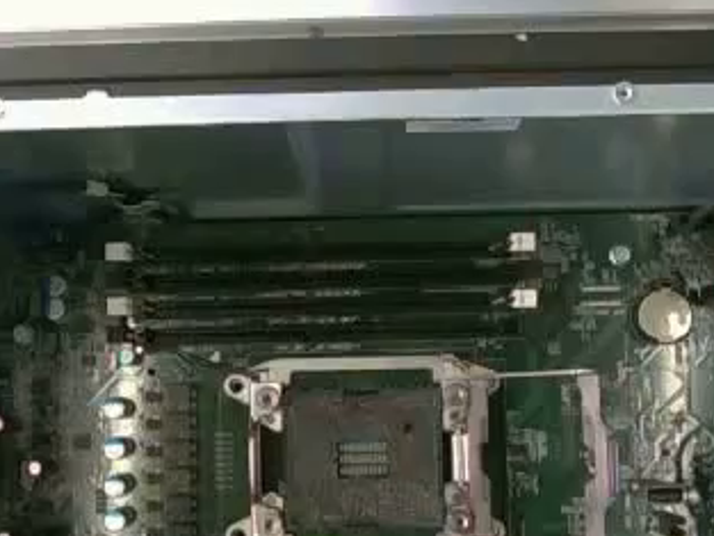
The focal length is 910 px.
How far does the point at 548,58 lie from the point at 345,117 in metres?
0.046

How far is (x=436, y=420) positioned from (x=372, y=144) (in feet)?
0.395

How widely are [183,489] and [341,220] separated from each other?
11.7 cm

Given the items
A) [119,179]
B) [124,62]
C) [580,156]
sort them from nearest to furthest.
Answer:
[124,62], [580,156], [119,179]

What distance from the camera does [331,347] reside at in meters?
0.341

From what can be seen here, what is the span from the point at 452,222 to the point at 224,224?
8.7cm

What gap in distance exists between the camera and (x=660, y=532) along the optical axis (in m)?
0.331

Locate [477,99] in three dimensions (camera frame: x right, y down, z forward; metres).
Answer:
(0.026, -0.036, 0.200)

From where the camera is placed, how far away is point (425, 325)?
34.1cm

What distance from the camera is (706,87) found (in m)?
0.201

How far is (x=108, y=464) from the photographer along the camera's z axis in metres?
0.334

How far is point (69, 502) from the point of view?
33.2 cm

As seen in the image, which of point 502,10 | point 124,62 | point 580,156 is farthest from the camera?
point 502,10

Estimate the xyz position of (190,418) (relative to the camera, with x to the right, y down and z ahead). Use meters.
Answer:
(-0.062, 0.056, 0.335)

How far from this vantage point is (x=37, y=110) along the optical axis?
0.658ft

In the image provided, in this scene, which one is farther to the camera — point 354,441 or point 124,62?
point 354,441

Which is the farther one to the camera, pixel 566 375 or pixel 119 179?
pixel 566 375

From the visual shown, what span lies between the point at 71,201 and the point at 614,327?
20.4 cm

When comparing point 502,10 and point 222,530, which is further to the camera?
point 502,10

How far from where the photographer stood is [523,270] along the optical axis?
0.341m

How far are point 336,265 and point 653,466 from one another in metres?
0.140

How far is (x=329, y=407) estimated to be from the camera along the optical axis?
335 mm

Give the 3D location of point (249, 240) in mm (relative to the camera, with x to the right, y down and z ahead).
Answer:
(-41, -10, 346)
